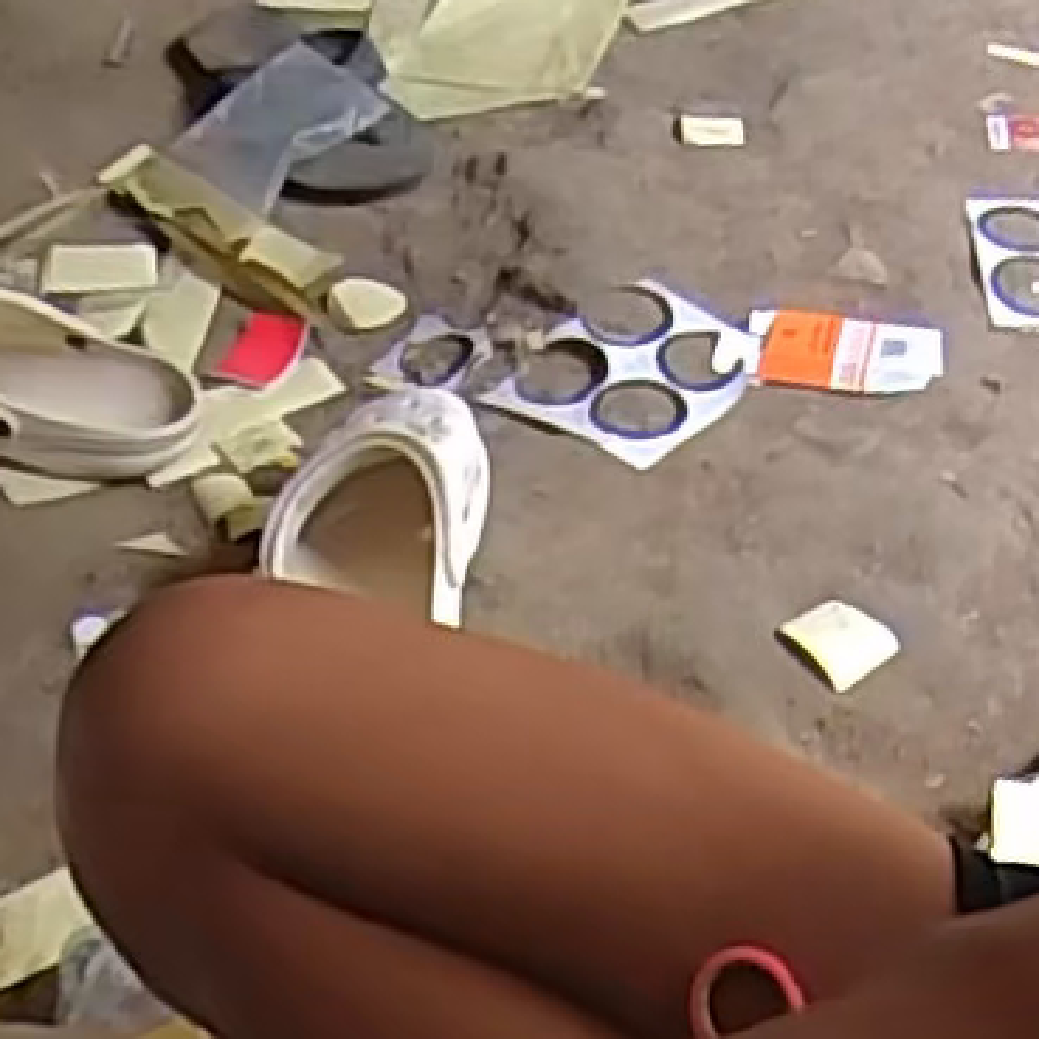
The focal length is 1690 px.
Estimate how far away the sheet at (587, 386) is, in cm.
104.3
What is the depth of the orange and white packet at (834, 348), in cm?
103.4
